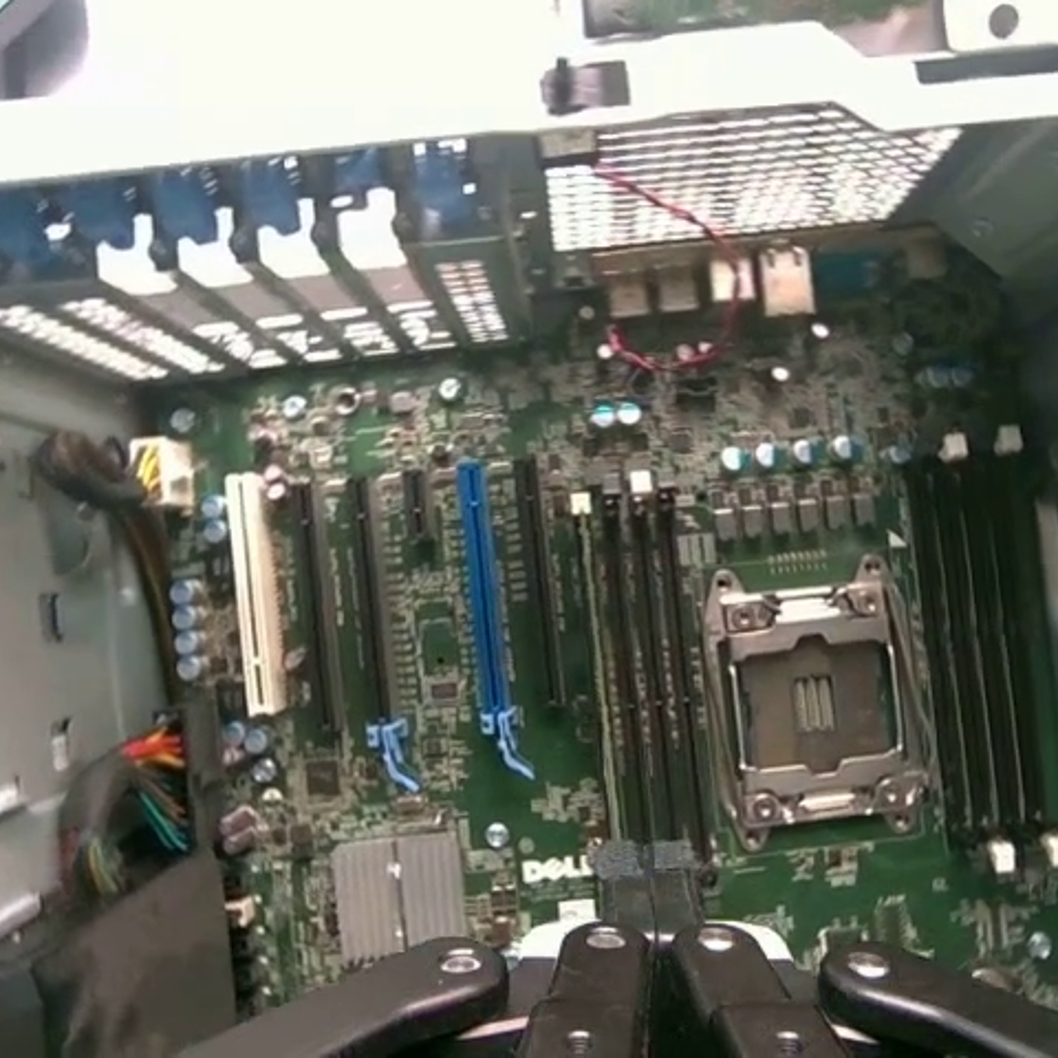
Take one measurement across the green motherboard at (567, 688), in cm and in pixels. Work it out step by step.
Physical size ~ 30.2 cm
Opposite edges: (225, 729), (1040, 632)
Size in pixels = sqrt((1040 - 225)**2 + (729 - 632)**2) = 821 px
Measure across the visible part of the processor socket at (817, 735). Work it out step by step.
Physical size ~ 8.4 cm
Opposite edges: (800, 589), (827, 818)
Size in pixels = sqrt((827 - 800)**2 + (818 - 589)**2) = 231 px
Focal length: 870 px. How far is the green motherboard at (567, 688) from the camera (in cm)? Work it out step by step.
Distance from the camera = focal length * physical size / size in pixels = 870 * 30.2 / 821 = 32.0 cm
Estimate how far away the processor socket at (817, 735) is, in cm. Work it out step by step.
Distance from the camera = focal length * physical size / size in pixels = 870 * 8.4 / 231 = 31.6 cm
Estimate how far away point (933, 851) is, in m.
0.321
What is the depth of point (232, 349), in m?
0.291
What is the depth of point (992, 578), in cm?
32.3
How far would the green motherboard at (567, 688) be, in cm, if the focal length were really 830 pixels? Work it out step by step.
Distance from the camera = focal length * physical size / size in pixels = 830 * 30.2 / 821 = 30.5 cm
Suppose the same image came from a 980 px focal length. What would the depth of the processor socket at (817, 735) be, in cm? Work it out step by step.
Distance from the camera = focal length * physical size / size in pixels = 980 * 8.4 / 231 = 35.6 cm
